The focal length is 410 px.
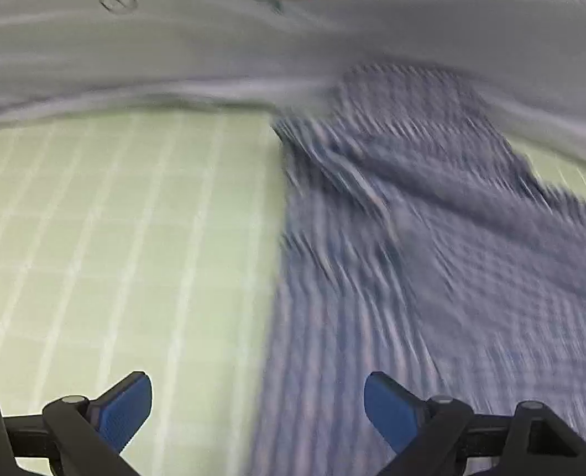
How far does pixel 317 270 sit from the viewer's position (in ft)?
0.777

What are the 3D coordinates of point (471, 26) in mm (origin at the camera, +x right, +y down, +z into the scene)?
(148, -176, 286)

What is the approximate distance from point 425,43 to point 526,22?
93 mm

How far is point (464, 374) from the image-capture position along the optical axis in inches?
8.10

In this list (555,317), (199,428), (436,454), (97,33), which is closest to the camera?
(436,454)

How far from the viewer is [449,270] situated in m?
0.237

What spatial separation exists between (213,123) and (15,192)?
0.170 meters

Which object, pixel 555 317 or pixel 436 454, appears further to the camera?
pixel 555 317

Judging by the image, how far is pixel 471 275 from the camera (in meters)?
0.236

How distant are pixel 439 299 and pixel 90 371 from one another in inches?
7.81

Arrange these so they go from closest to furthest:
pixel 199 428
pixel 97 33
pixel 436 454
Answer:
pixel 436 454
pixel 199 428
pixel 97 33

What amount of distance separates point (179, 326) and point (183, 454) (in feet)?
0.230

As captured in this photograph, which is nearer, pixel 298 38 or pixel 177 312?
pixel 177 312

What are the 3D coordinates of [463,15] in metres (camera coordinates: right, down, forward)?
(0.139, -0.182, 0.279)

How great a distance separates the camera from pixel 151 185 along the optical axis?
0.280 metres

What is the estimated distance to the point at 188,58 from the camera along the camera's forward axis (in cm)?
31.8

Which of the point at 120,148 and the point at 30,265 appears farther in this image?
the point at 120,148

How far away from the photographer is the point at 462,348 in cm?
21.4

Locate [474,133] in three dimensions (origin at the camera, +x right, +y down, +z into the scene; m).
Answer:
(0.152, -0.089, 0.317)

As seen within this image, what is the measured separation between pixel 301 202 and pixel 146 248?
0.104m

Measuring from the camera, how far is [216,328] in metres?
0.217

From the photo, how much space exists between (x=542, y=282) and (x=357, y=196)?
0.138 metres

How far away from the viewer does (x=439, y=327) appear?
0.219 metres
